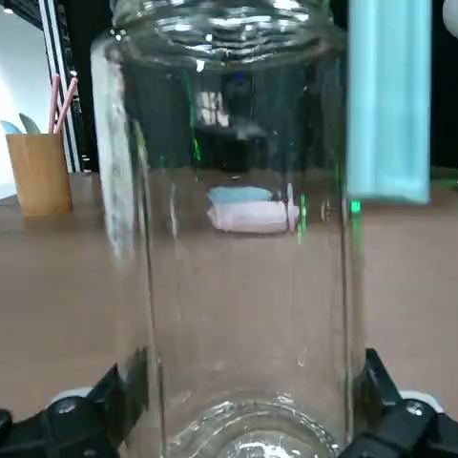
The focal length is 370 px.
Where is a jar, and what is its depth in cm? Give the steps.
Position in the image: (233, 226)
Opposite edges: (109, 239), (359, 217)
Apparent size = √((359 − 109)² + (239 − 217)²) = 251 px
Real size ≈ 7.6 cm
Depth = focal length × real size / apparent size = 370 × 7.6 / 251 = 11.2 cm
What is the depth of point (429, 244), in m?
0.418
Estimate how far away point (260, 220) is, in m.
0.104
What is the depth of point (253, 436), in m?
0.104
